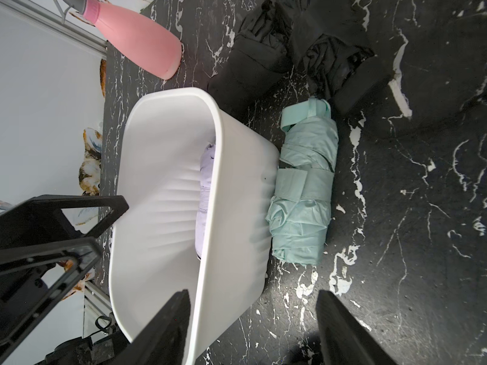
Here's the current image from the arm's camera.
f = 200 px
Determine how far the end effector tips are from the storage box near (241, 206). I need it in mm. Just the number. -> 101
